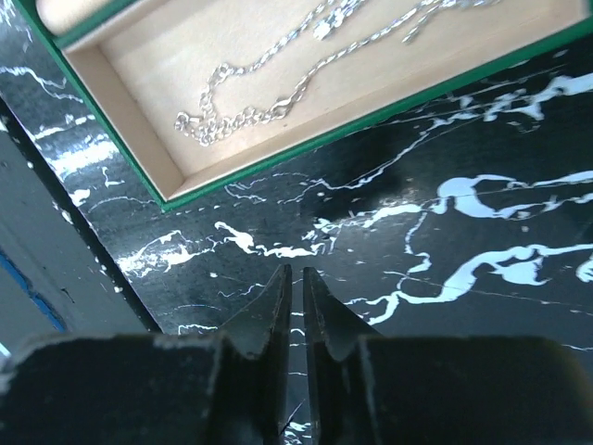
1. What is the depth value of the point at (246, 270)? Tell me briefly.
About 187 millimeters.
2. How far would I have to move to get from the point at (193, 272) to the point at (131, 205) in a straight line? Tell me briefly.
46 millimeters or so.
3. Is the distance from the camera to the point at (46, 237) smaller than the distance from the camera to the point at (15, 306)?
yes
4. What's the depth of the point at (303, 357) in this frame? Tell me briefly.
It's 216 millimeters away.
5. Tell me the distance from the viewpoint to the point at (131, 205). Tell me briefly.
Approximately 178 millimeters.
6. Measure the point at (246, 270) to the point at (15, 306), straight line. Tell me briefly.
That's roughly 161 millimeters.
